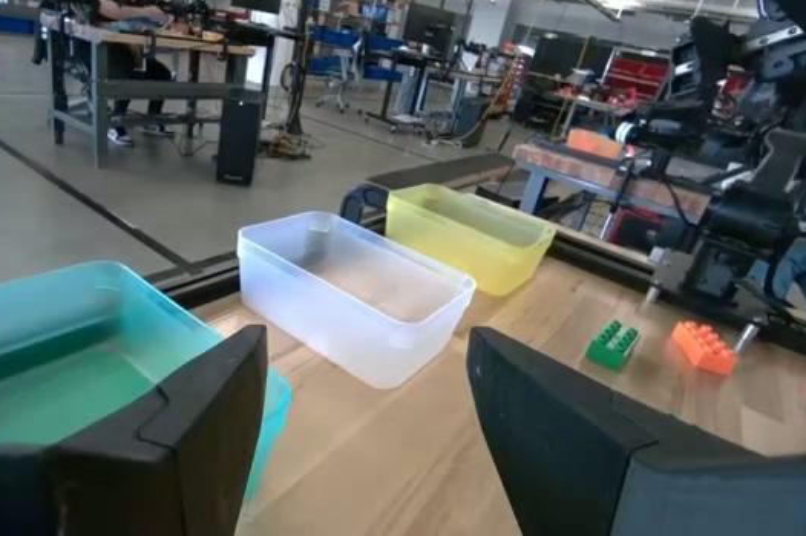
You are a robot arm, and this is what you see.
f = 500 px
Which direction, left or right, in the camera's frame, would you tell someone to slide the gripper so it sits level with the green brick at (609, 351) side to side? right
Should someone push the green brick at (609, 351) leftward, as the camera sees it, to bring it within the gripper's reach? yes
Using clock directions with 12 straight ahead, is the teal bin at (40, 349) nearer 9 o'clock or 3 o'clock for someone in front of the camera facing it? 3 o'clock
